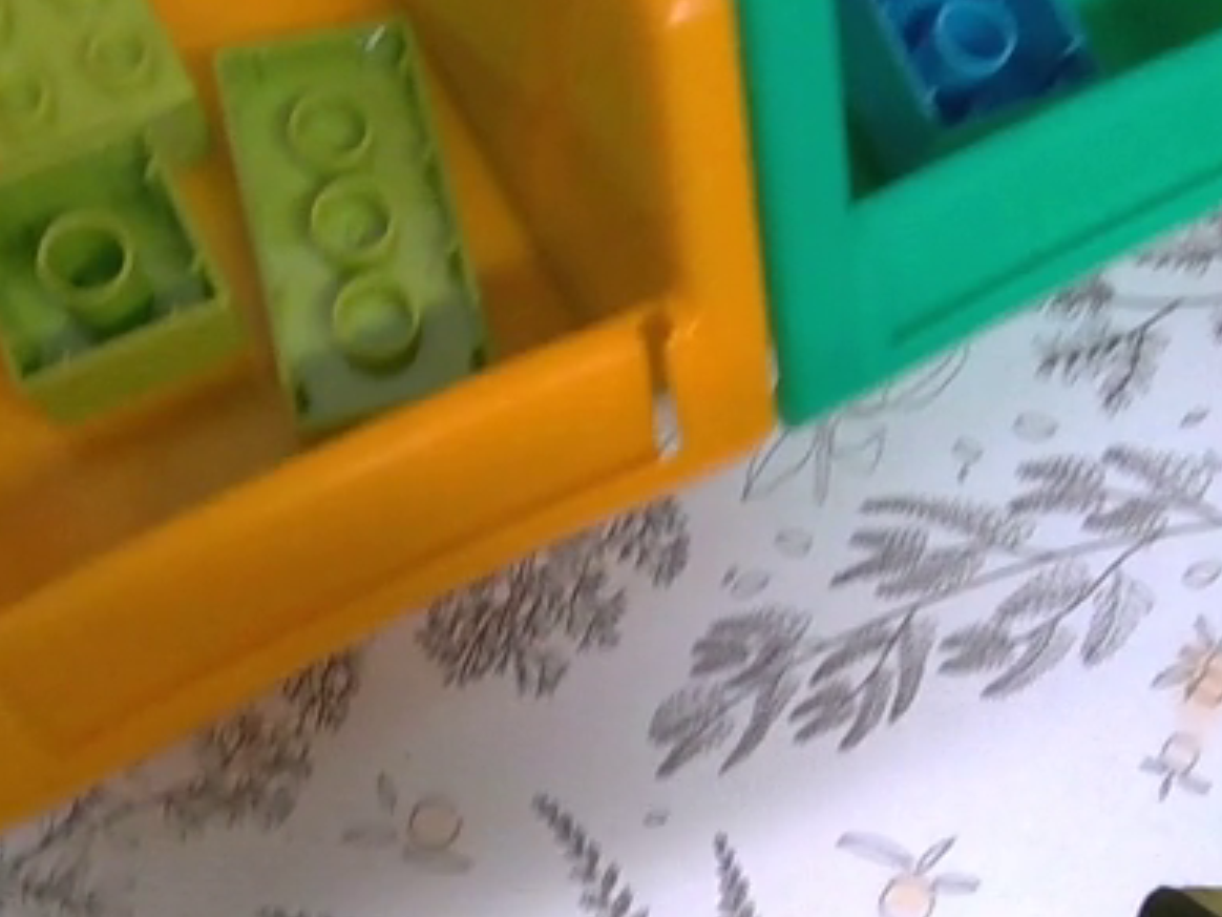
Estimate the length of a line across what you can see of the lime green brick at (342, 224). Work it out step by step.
Real size ≈ 3.1 cm
Edges: (255, 246), (451, 197)
Size in the image = √((451 - 255)² + (246 - 197)²) = 202 px
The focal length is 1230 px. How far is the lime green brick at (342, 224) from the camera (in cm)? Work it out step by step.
Depth = focal length × real size / size in the image = 1230 × 3.1 / 202 = 18.9 cm
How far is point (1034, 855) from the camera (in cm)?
19.1
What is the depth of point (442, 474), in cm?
15.6
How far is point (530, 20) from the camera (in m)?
0.162
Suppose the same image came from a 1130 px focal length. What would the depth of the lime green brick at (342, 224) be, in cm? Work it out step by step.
Depth = focal length × real size / size in the image = 1130 × 3.1 / 202 = 17.3 cm
